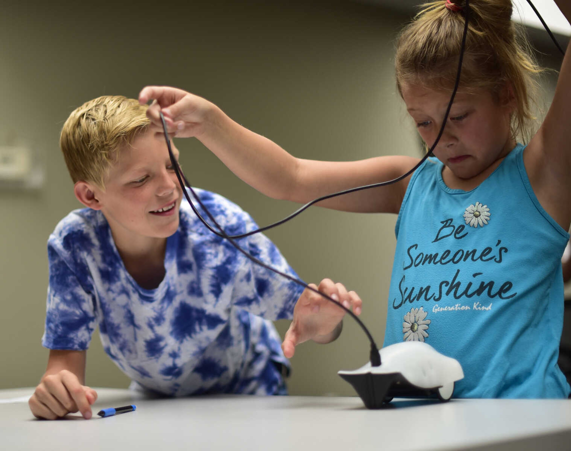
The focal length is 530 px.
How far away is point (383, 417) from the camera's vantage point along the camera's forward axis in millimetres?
448

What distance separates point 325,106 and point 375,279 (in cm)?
73

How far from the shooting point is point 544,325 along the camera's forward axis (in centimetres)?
68

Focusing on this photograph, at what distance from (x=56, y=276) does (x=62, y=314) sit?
68 millimetres

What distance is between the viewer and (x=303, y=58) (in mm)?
2031

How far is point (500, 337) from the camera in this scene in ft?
2.19

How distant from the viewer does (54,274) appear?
89 centimetres

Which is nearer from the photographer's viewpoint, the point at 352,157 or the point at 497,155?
the point at 497,155

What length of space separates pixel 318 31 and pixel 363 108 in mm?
349

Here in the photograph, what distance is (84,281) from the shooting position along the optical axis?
92cm

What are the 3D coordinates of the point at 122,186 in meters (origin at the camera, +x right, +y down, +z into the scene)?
(-0.29, -0.07, 0.96)

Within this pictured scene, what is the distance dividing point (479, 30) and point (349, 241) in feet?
4.74

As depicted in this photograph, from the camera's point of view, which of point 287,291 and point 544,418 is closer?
point 544,418

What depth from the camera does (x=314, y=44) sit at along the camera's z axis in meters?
2.05

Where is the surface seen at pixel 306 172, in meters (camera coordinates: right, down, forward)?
(0.03, -0.08, 0.85)

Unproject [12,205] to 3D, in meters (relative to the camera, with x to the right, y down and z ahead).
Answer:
(-0.87, -0.06, 1.69)

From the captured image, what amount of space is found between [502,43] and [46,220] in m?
1.48

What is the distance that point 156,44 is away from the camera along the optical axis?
1.83 m

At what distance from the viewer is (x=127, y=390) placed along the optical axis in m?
1.15

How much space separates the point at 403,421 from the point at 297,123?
1711 mm

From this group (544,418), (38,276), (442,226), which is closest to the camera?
(544,418)

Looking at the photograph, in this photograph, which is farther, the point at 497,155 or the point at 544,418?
the point at 497,155

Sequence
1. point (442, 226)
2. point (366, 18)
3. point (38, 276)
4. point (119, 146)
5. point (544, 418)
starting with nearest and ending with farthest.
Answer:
1. point (544, 418)
2. point (442, 226)
3. point (119, 146)
4. point (38, 276)
5. point (366, 18)
